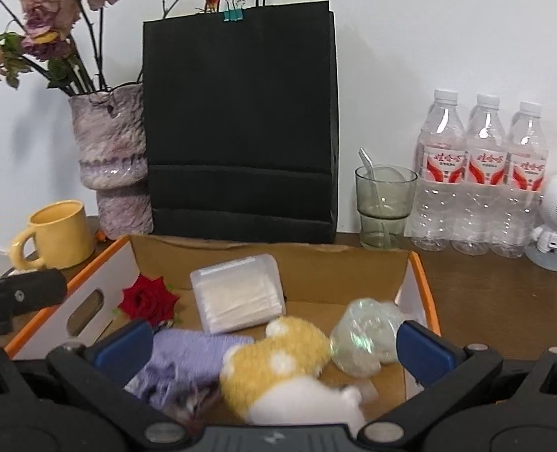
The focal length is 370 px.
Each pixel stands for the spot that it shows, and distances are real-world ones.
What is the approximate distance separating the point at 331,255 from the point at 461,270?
21.0 centimetres

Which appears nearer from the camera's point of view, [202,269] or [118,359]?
[118,359]

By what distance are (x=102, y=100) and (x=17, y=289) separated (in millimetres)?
407

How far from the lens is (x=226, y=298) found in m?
0.352

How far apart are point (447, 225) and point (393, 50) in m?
0.256

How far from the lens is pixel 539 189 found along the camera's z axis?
16.83 inches

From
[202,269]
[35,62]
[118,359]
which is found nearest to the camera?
[118,359]

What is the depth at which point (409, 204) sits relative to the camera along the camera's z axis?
18.91 inches

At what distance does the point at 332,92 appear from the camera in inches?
15.89

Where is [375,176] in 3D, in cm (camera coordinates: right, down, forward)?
(14.4, -7.4, 53.7)

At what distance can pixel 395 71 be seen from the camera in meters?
0.471

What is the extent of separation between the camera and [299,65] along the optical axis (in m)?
0.392

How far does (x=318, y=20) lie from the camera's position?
1.187 ft

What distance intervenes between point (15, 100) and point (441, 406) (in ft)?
2.980

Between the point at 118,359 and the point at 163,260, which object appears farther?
the point at 163,260

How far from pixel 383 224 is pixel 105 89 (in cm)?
43.3

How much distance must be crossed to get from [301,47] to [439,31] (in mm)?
211

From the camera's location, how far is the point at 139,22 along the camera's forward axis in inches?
20.42

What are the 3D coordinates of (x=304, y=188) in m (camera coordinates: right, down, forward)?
(0.031, -0.045, 0.449)

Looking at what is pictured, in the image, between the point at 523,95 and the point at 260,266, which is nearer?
the point at 260,266

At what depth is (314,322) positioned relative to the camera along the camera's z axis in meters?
0.381

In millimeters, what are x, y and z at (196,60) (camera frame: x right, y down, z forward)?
(-102, -208, 429)

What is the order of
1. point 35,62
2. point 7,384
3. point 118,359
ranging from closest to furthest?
point 7,384, point 118,359, point 35,62
